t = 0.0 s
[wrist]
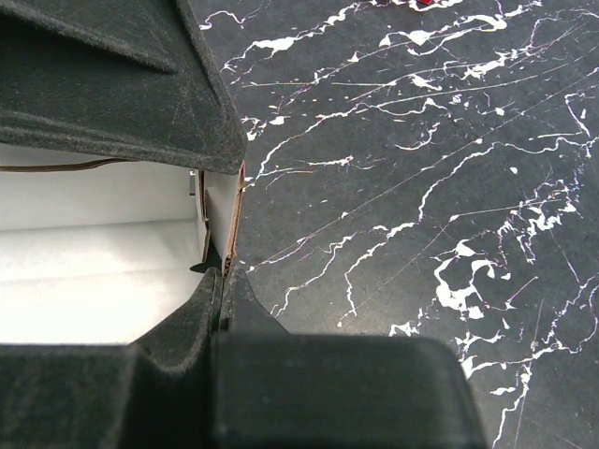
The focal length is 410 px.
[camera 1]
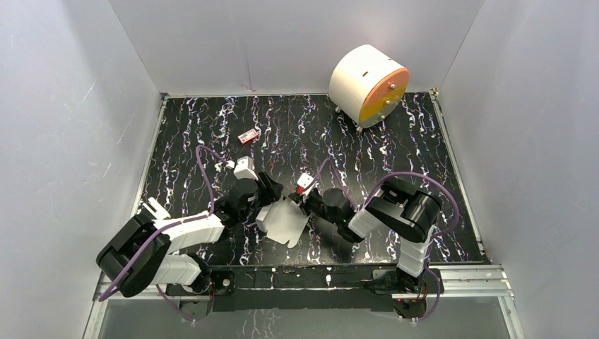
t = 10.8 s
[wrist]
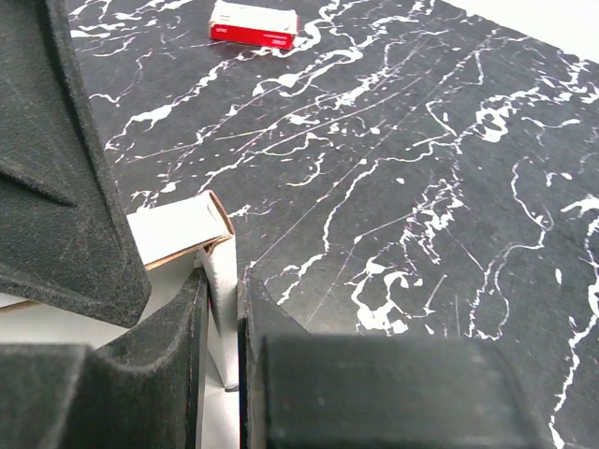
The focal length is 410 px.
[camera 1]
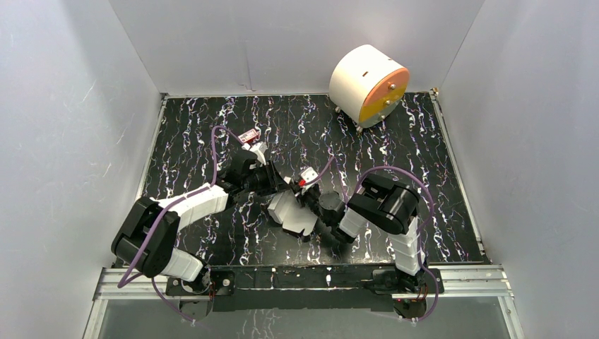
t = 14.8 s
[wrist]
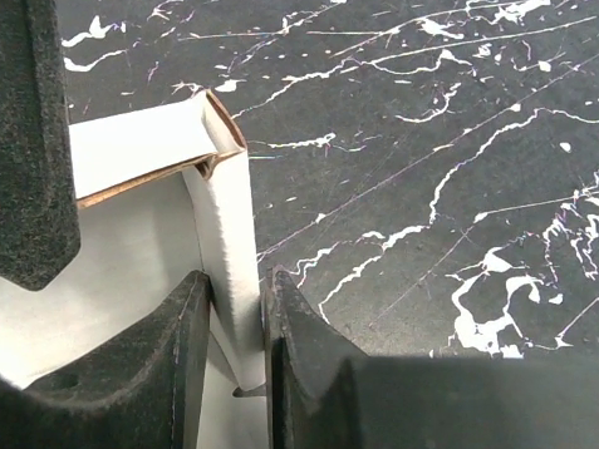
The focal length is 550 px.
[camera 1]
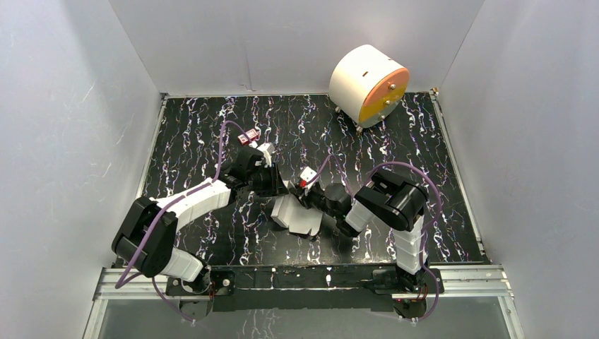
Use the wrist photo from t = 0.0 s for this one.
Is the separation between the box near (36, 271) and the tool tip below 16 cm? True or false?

True

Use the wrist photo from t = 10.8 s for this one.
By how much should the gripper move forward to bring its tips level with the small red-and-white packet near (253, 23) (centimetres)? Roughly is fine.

26

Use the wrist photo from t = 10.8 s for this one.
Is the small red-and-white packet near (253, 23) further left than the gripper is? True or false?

False

